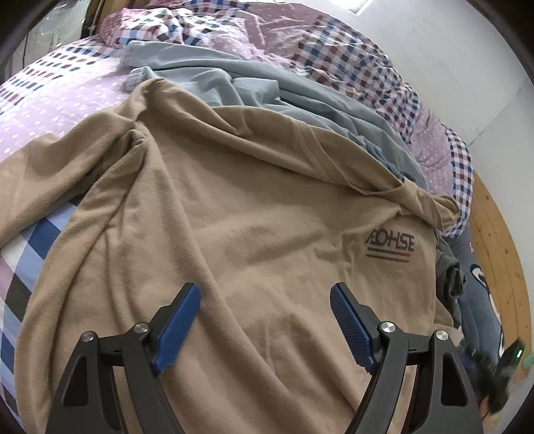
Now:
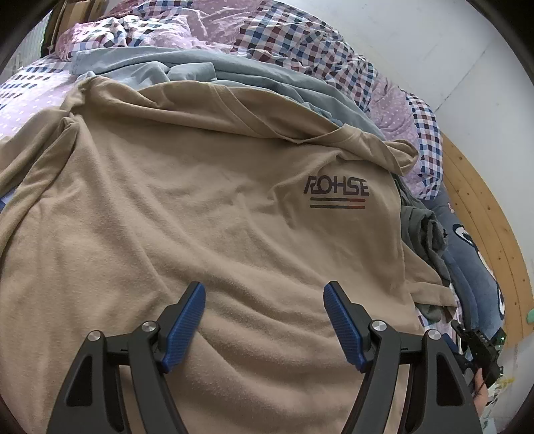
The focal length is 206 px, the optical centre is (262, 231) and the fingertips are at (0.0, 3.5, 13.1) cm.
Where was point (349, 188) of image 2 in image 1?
[401, 243]
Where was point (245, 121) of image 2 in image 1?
[323, 167]
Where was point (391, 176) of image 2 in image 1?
[433, 231]
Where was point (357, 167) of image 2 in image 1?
[408, 222]
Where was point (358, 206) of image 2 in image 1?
[404, 259]
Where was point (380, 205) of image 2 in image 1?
[422, 261]
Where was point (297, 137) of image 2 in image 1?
[365, 188]
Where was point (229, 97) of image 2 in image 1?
[311, 139]
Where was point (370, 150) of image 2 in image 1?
[422, 207]
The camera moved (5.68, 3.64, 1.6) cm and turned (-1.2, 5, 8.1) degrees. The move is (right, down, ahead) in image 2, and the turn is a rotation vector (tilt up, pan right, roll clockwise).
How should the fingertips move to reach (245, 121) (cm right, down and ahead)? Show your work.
Match in image 1: (323, 167)
Lens distortion: too large to triangulate
Depth by eye: about 20.6 cm
Right of the camera: about -1.9 cm
Down from the camera: about -12.4 cm
Offset = (right, down, depth) - fingertips = (-1.9, -12.4, 20.6) - (0.0, 3.5, 13.1) = (-1.9, -15.9, 7.5) cm
If I closed now, would that point be between the fingertips? no
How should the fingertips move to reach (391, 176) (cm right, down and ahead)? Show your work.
Match in image 1: (433, 231)
Lens distortion: too large to triangulate
Depth by eye: about 24.2 cm
Right of the camera: about 18.3 cm
Down from the camera: about -7.9 cm
Offset = (right, down, depth) - fingertips = (18.3, -7.9, 24.2) - (0.0, 3.5, 13.1) = (18.3, -11.4, 11.1) cm
If I closed now, would that point be between the fingertips? no
